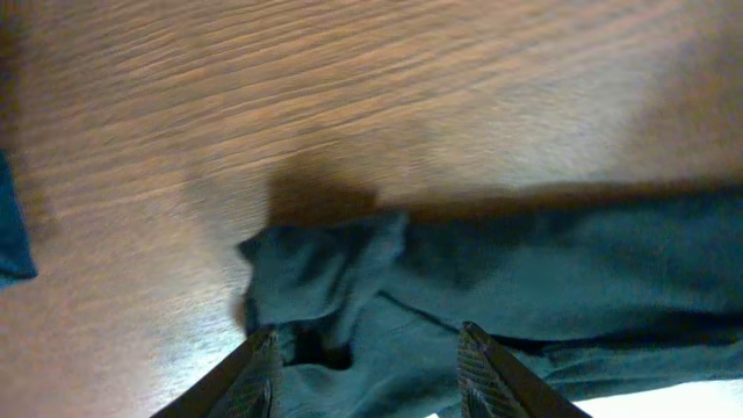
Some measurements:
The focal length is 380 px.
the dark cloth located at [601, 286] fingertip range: 0.129 m.
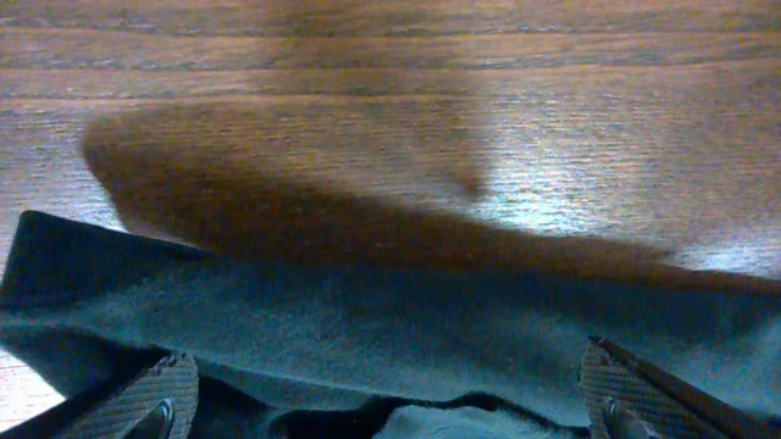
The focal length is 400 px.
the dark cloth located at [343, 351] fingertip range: 0.015 m.
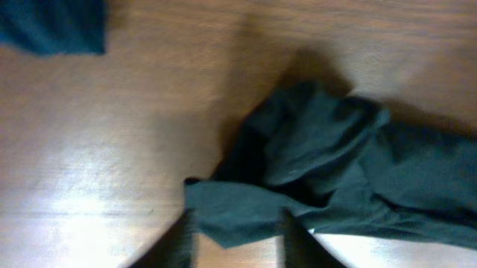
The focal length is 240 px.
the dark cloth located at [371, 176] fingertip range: 0.115 m.
